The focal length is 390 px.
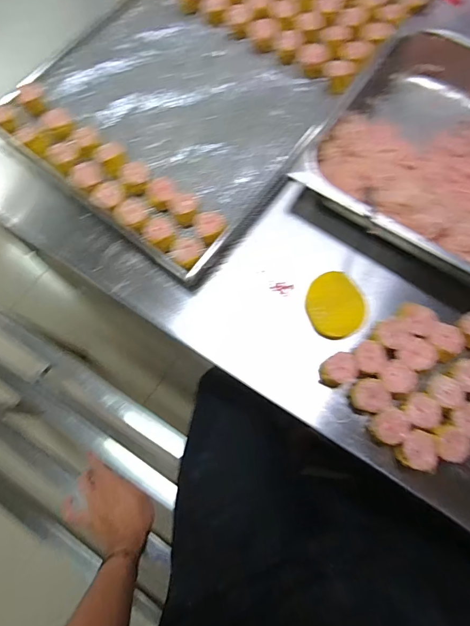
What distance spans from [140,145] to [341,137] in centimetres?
28.6

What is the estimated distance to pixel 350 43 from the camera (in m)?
0.586

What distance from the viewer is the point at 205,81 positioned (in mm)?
607

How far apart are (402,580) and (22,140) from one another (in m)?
0.768

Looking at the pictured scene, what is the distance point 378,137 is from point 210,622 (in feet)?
2.093

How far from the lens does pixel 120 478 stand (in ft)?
2.055

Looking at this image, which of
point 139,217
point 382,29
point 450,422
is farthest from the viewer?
point 382,29

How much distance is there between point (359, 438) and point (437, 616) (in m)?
0.212

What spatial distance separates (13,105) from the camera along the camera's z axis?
57.0cm

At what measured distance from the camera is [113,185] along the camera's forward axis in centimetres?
51.2

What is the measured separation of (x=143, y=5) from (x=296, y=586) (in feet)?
2.934

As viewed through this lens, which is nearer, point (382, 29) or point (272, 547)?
point (272, 547)

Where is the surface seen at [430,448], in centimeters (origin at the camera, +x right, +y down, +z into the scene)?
(20.7, 14.4, 41.9)

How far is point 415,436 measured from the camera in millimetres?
424

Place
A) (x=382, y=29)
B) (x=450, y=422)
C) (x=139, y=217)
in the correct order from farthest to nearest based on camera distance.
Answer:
(x=382, y=29)
(x=139, y=217)
(x=450, y=422)

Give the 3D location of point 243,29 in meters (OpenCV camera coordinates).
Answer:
(0.014, -0.454, 0.613)

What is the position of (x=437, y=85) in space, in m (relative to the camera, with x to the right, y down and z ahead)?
(0.308, -0.347, 0.591)

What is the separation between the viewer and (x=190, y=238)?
49.3cm

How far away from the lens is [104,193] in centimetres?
51.0

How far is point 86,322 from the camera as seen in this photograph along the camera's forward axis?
1.425 metres

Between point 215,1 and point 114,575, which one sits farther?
point 215,1

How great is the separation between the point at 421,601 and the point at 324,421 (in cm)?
23.1

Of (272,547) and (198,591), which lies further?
(272,547)
